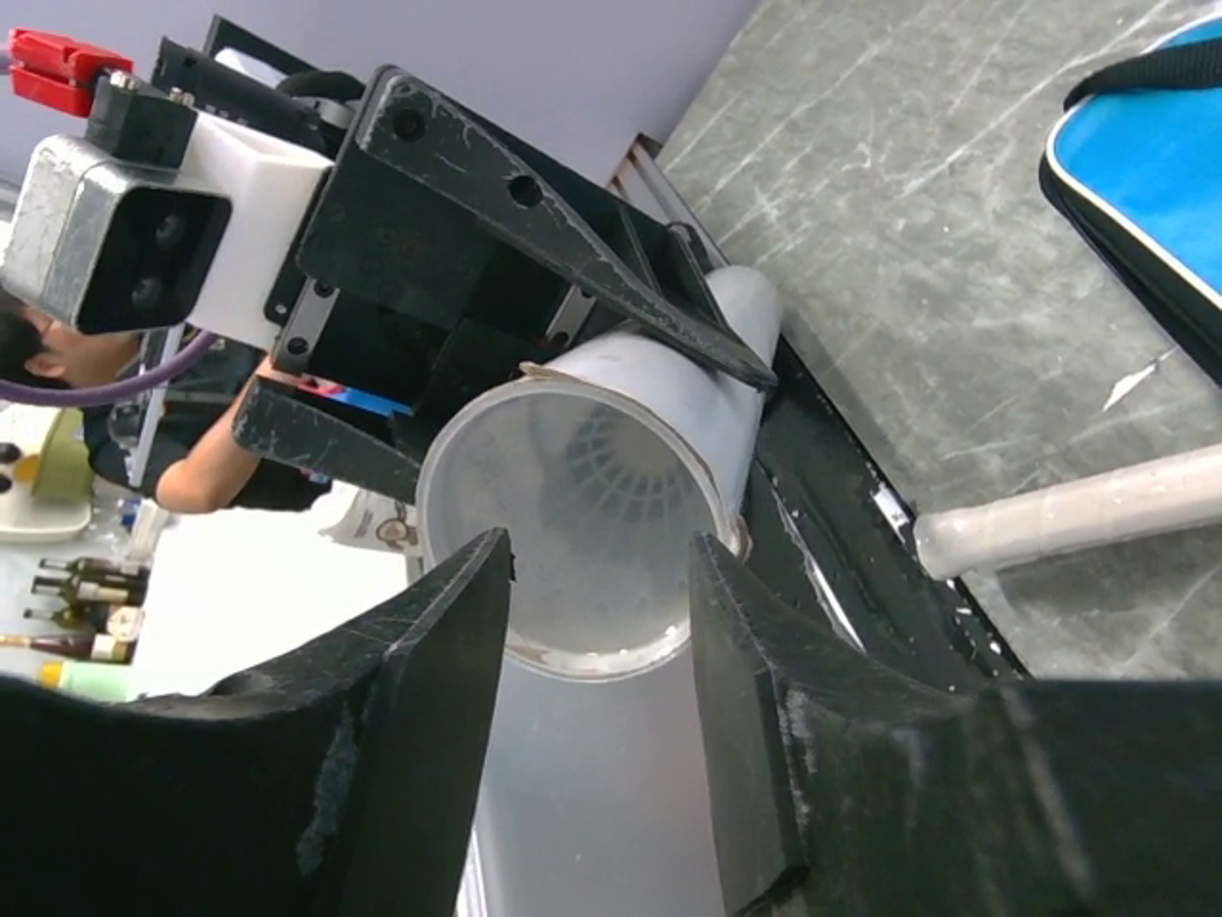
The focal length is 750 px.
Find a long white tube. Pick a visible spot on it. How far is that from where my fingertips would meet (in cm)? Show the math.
Where the fingertips would meet: at (599, 548), depth ~ 14.9 cm
Long white tube: at (1169, 495), depth ~ 27.0 cm
Forward = object depth - fingertip depth = 27.0 - 14.9 = 12.1 cm
Right of the fingertips ~ 20.4 cm
Down from the fingertips ~ -0.4 cm
Distance = sqrt(forward**2 + right**2 + down**2) = sqrt(12.1**2 + 20.4**2 + (-0.4)**2) = 23.7 cm
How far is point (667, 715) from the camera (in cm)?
51.7
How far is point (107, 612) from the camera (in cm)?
241.9
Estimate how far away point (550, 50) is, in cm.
68.3
